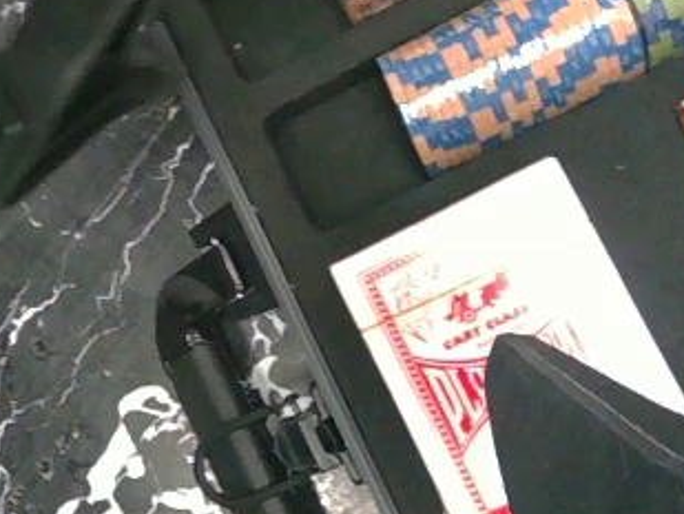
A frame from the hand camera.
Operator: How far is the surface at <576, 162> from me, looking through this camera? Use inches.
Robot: 11 in
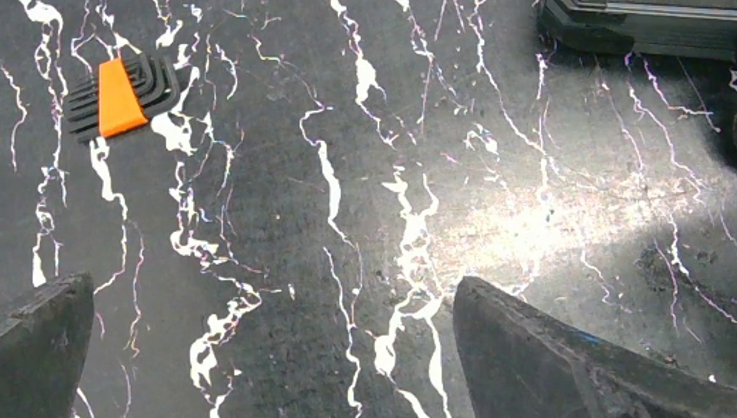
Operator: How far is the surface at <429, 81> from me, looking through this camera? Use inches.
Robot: 15 in
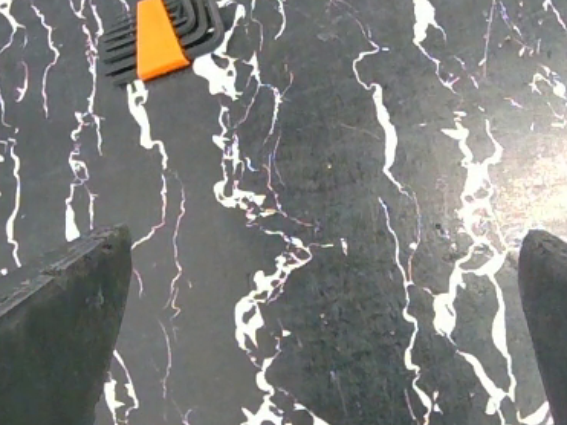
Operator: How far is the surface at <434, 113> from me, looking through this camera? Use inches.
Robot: 14 in
